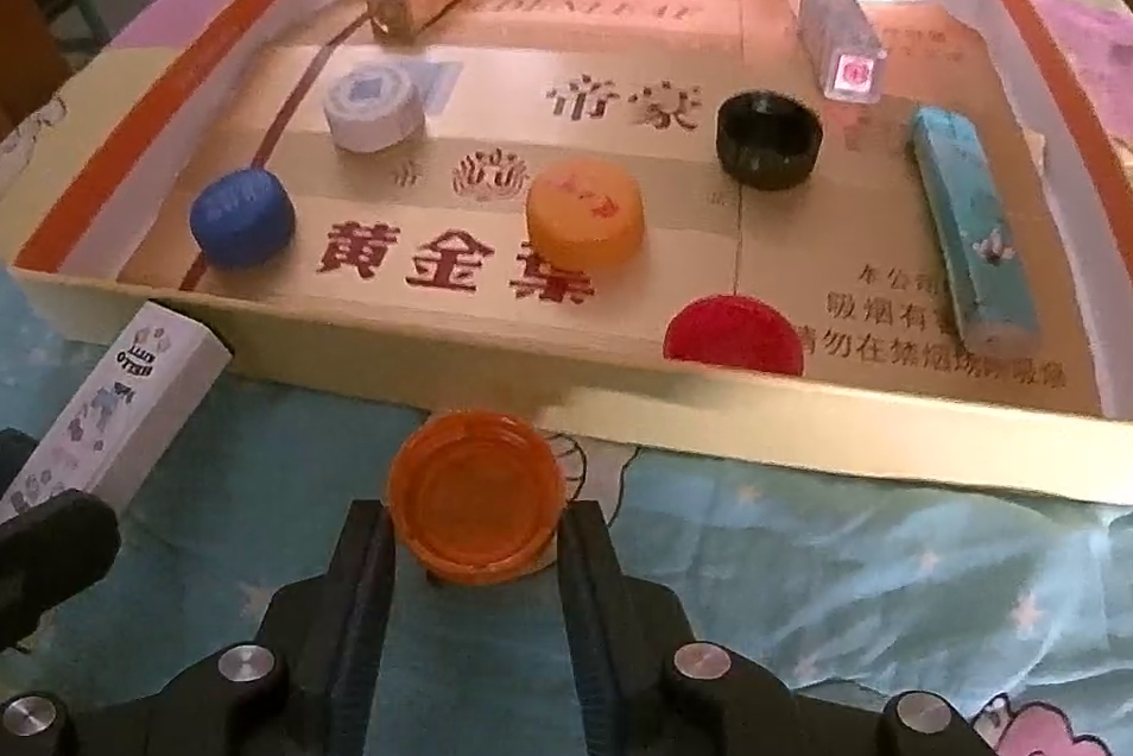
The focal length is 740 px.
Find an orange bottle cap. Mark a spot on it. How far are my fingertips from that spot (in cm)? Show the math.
Where the fingertips would meet: pixel (487, 535), depth ≈ 12.9 cm
Orange bottle cap: pixel (478, 497), depth ≈ 12.5 cm
Ahead = object depth − fingertip depth = 12.5 − 12.9 = -0.4 cm
Right of the fingertips ≈ -0.2 cm
Down from the fingertips ≈ -0.8 cm
Total distance = √(ahead² + right² + down²) = √((-0.4)² + (-0.2)² + (-0.8)²) = 0.9 cm
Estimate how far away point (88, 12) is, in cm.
138.4
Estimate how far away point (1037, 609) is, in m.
0.111
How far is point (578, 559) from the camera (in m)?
0.103
